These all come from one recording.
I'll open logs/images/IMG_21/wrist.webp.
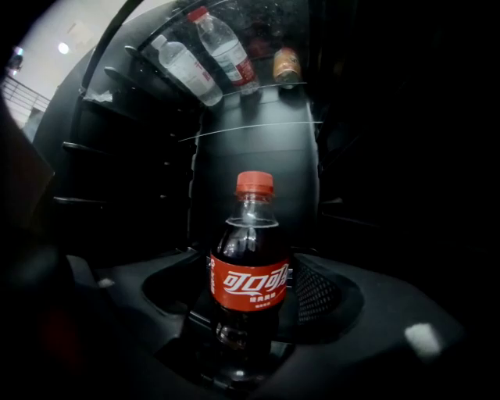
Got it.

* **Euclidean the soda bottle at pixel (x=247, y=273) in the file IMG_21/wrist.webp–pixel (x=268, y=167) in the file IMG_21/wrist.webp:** 19.9 centimetres
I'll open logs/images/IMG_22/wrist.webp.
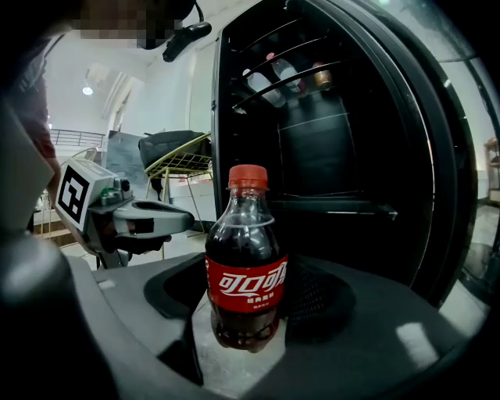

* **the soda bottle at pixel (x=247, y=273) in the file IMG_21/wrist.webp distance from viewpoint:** 5.9 centimetres
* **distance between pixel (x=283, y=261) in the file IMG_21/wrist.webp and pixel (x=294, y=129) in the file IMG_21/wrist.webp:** 23.9 centimetres
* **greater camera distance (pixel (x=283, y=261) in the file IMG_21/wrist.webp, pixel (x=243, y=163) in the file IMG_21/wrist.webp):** pixel (x=243, y=163) in the file IMG_21/wrist.webp
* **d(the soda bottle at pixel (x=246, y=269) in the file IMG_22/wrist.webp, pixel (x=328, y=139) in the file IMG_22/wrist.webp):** 48.1 centimetres
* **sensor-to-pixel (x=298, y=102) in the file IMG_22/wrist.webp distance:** 39.6 centimetres
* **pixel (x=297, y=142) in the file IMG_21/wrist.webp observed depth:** 20.8 centimetres
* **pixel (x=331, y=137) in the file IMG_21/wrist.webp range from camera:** 14.0 centimetres
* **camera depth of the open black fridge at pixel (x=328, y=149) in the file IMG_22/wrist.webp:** 35.9 centimetres
